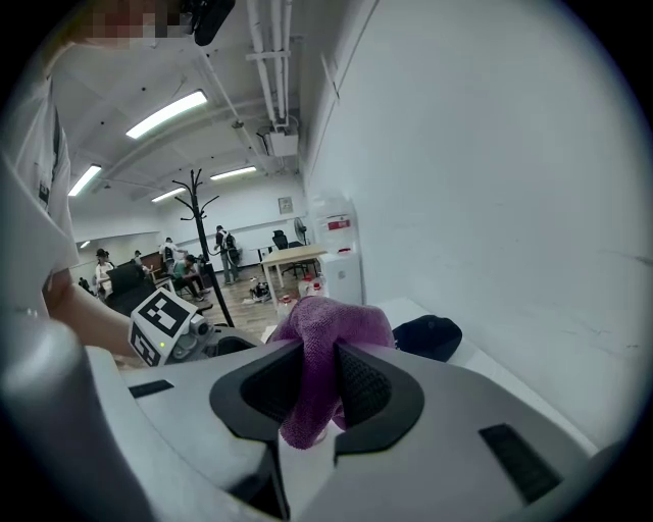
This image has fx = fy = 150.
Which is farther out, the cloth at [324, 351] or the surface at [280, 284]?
surface at [280, 284]
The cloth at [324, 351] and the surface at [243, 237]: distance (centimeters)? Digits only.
556.1
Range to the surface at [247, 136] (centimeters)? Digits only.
213.0
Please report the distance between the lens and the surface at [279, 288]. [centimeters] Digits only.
307.3
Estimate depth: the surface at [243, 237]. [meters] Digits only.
4.812
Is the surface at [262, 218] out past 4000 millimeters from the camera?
Yes
